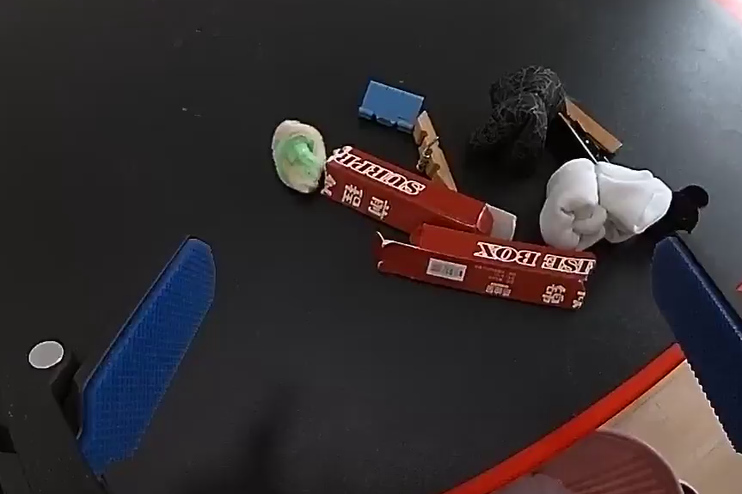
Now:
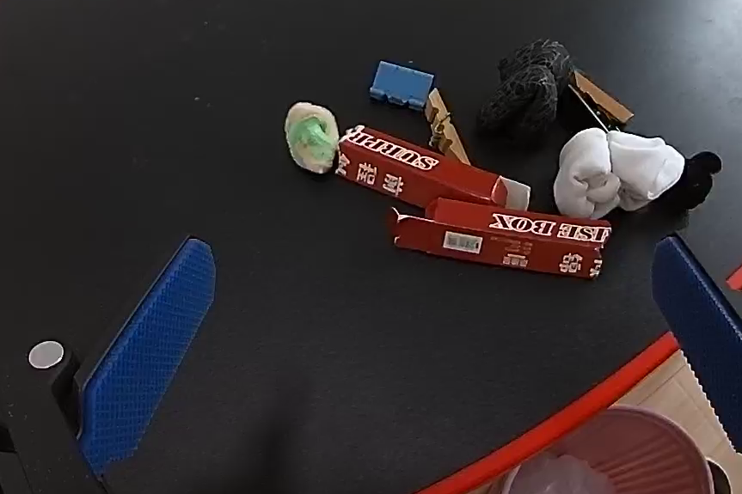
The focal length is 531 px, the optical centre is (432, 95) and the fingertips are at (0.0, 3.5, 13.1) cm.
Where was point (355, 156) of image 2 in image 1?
[341, 178]
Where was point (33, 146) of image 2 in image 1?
[19, 146]
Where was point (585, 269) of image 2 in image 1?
[568, 300]
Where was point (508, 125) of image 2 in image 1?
[497, 152]
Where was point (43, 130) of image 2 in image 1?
[30, 131]
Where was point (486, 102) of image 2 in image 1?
[476, 127]
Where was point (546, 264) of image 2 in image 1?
[529, 294]
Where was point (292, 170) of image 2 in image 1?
[278, 188]
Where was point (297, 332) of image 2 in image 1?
[278, 353]
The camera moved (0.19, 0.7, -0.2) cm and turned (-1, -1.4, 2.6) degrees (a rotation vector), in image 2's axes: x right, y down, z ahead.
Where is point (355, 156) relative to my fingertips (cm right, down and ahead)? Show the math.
In image 1: (341, 178)
Lens distortion: small
Without the rotation = (341, 178) rotated by (1, 1.4, -2.6) degrees = (358, 172)
Shift in y = 172 − 156 = 16 px
Pixels from centre = 172 − 95 = 77 px
Depth = (focal length × move down − pixels from centre × move ahead) ÷ shift = (531 × 0.7 − 77 × (-0.2)) ÷ 16 = (371.7 − (-15.4)) ÷ 16 = 387.1 ÷ 16 = 24.2 cm
Right of the camera = (x − centre x) × depth ÷ focal length = (355 − 432) × 24.2 ÷ 531 = -3.5 cm
Down from the camera = (y − centre y) × depth ÷ focal length = (156 − 95) × 24.2 ÷ 531 = 2.8 cm
Offset = (right, down, depth) − fingertips = (-3.5, 2.8, 24.2) − (0.0, 3.5, 13.1) = (-3.5, -0.7, 11.1) cm
Between the fingers? no
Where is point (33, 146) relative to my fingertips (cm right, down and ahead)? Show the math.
In image 1: (19, 146)
Lens distortion: too large to triangulate
Depth ≈ 24.1 cm
Right of the camera ≈ -23.0 cm
Down from the camera ≈ 2.9 cm
Offset = (right, down, depth) − fingertips = (-23.0, 2.9, 24.1) − (0.0, 3.5, 13.1) = (-23.0, -0.6, 11.0) cm
Between the fingers? no
